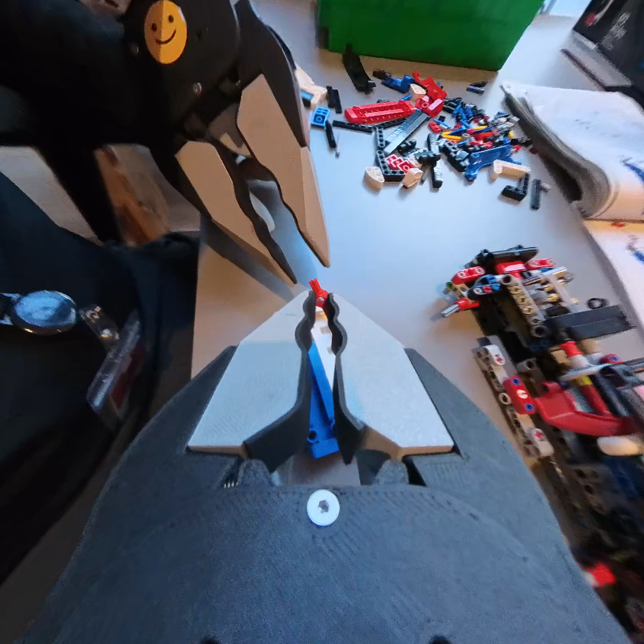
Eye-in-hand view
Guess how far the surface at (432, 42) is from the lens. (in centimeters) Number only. 38.3
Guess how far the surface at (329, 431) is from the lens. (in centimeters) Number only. 16.5
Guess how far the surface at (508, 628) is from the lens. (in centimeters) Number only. 3.8
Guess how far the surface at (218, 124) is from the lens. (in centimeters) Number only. 16.2
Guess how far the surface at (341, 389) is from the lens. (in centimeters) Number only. 7.9
